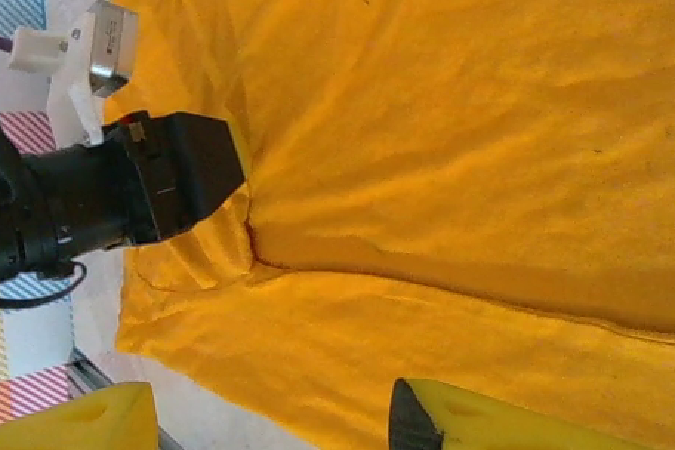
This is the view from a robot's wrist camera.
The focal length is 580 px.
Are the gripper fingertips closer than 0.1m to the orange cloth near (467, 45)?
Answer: no
